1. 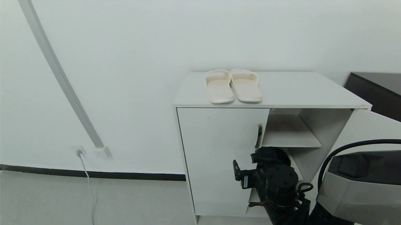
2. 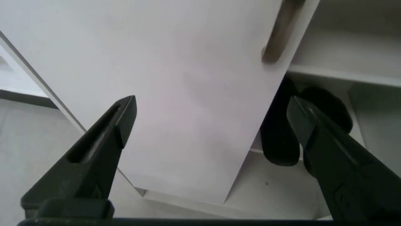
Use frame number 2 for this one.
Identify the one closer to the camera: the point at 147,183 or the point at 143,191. the point at 147,183
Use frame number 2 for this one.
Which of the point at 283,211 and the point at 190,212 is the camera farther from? the point at 190,212
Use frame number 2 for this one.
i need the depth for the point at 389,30 10.6 in
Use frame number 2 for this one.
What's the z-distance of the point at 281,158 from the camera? 15.0 in
